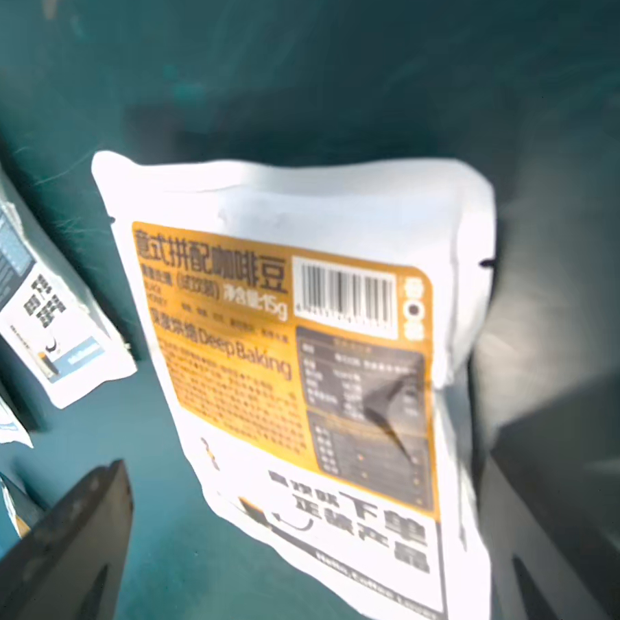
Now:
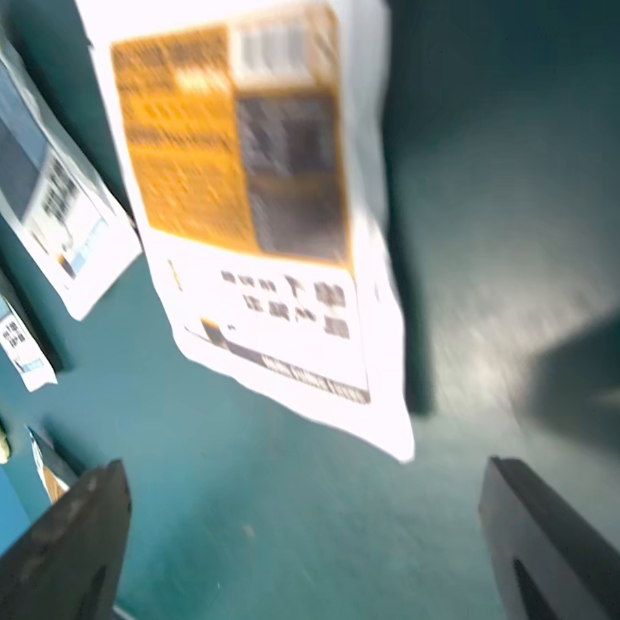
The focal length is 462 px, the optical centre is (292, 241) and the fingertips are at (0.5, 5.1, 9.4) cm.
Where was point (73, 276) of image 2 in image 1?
[57, 374]
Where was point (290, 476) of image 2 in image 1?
[293, 598]
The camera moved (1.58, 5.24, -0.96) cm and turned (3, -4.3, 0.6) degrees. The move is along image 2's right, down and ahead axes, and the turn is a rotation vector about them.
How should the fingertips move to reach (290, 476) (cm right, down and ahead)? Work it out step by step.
In image 1: (293, 598)
Lens distortion: small
Corrected for the turn = (293, 598) rotated by (-3, 4.3, -0.6) degrees = (333, 639)
Disparity in y = 639 - 476 = 163 px
Pixels from centre = 639 - 241 = 398 px
Depth = (focal length × move down - pixels from centre × move ahead) / disparity = (462 × 5.24 - 398 × (-0.96)) / 163 = (2420.88 - (-382.08)) / 163 = 2802.96 / 163 = 17.2 cm
Right of the camera ≈ -0.1 cm
Down from the camera ≈ 8.2 cm
Offset = (right, down, depth) - fingertips = (-0.1, 8.2, 17.2) - (0.5, 5.1, 9.4) = (-0.6, 3.1, 7.8) cm
Would closing now pinch that exact spot? no
